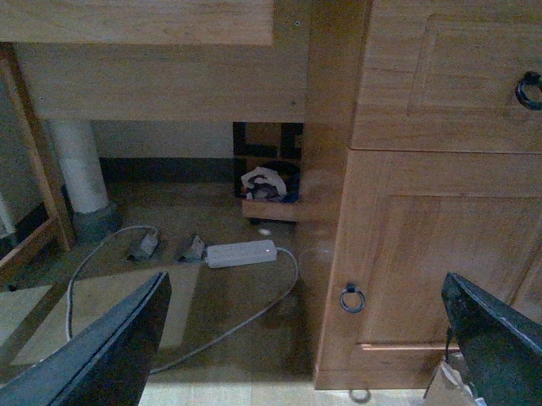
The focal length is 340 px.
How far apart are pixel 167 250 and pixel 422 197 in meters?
0.719

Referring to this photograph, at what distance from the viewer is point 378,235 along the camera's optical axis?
1.608 ft

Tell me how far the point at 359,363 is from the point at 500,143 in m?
0.454

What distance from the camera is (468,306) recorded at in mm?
89

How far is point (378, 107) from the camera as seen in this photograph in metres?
0.395

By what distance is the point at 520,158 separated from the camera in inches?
17.17

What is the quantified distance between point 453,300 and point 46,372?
0.328 ft

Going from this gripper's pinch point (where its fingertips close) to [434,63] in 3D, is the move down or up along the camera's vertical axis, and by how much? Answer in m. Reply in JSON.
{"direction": "up", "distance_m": 0.183}

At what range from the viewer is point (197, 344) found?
2.557ft

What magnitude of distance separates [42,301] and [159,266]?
303mm

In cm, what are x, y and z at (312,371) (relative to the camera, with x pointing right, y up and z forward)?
(8.6, -34.3, 69.6)

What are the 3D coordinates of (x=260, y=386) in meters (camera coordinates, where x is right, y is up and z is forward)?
(-0.022, -0.368, 0.685)

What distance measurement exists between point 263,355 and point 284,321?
10.4 cm

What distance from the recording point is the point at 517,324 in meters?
0.076

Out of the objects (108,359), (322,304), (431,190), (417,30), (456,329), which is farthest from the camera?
(322,304)

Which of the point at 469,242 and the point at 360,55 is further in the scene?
the point at 469,242

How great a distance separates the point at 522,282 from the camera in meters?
0.547

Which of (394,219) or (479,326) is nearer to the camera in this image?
(479,326)

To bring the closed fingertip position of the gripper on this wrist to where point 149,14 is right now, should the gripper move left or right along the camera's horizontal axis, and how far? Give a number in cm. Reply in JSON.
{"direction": "left", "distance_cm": 11.8}

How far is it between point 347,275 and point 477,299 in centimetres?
45.5

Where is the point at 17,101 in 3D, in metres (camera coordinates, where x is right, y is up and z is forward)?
(-0.545, 0.228, 0.717)

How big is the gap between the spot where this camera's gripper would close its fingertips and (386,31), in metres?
0.349

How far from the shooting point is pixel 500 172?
17.52 inches

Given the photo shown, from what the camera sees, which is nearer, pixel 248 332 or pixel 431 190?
pixel 431 190

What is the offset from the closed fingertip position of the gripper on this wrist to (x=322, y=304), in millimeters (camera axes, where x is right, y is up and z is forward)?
(81, -148, 490)

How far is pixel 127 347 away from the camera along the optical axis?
0.077 m

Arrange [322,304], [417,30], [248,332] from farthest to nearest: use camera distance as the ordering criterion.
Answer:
[248,332]
[322,304]
[417,30]
